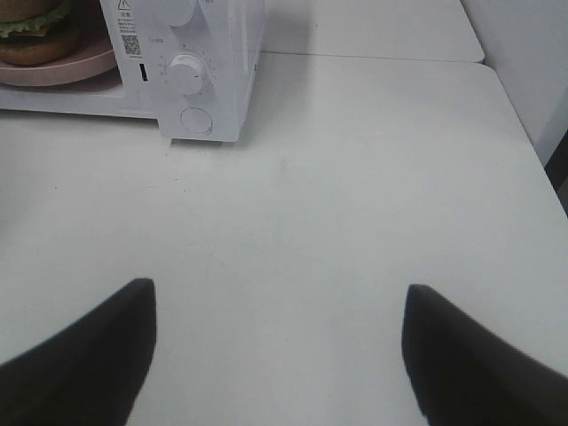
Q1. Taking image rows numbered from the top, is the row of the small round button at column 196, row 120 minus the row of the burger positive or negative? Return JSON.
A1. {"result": "positive"}

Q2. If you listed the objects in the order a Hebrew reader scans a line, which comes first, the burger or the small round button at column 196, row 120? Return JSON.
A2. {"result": "the small round button"}

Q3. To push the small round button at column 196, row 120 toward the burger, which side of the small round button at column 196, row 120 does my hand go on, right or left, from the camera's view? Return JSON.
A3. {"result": "right"}

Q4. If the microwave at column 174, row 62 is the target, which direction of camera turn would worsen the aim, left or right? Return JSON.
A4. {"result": "right"}

